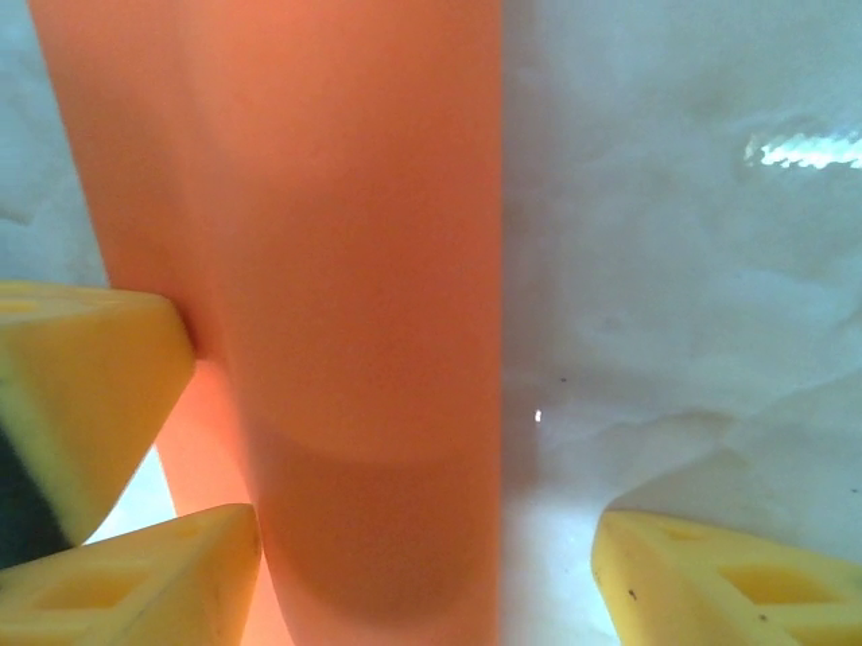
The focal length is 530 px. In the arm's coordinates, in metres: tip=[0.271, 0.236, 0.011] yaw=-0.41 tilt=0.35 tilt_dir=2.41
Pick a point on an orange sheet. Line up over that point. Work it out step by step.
Orange sheet: at (288, 160)
Where the gripper would land: (435, 528)
Error right in the picture ≈ -0.019 m
Error up in the picture ≈ 0.062 m
Picture right, in the arm's axes = (cos(yaw), sin(yaw)) = (cos(-0.41), sin(-0.41)) = (0.917, -0.399)
Picture up, in the arm's axes = (-sin(yaw), cos(yaw)) = (0.399, 0.917)
Move = error right × picture right + error up × picture up = -0.019 × (0.917, -0.399) + 0.062 × (0.399, 0.917) = (0.007, 0.064) m
Target = tip + move = (0.271, 0.236) + (0.007, 0.064) = (0.278, 0.300) m
Length of the move = √(0.007² + 0.064²) = 0.064 m
Lined up before moving (within 0.02 m)? 0.064 ≥ 0.02, so no
